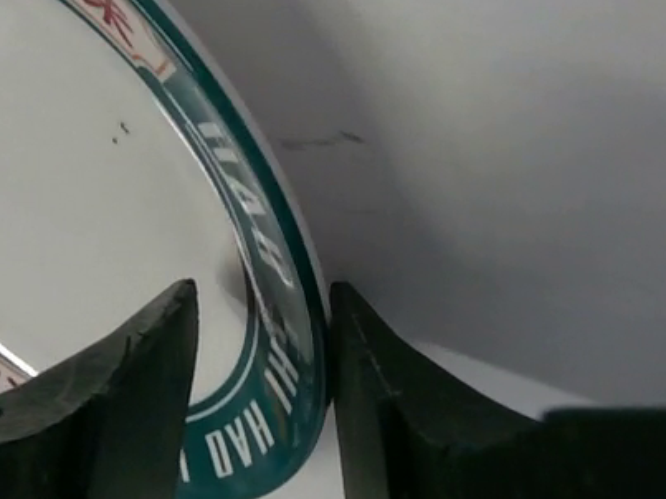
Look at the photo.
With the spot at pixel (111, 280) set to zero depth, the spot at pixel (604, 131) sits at -7 cm.
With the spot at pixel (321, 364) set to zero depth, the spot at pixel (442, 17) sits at -3 cm.
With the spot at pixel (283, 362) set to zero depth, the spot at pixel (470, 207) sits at -3 cm.
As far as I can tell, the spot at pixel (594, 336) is 13 cm from the camera.
